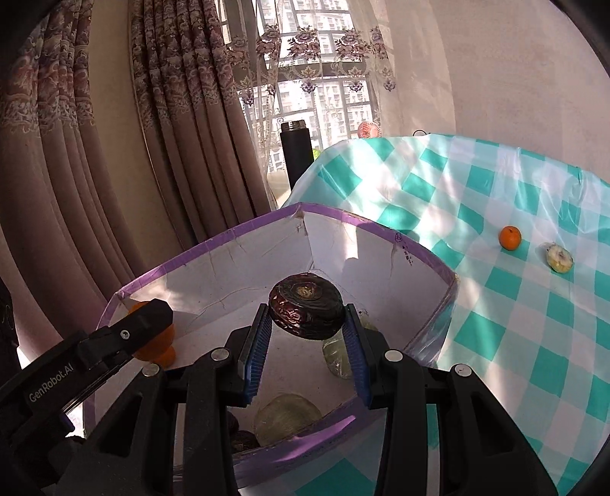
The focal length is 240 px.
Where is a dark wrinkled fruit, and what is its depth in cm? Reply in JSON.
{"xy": [306, 311], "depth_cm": 10.7}
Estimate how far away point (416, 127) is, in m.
0.884
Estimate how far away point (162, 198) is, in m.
0.719
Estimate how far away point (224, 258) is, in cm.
31.2
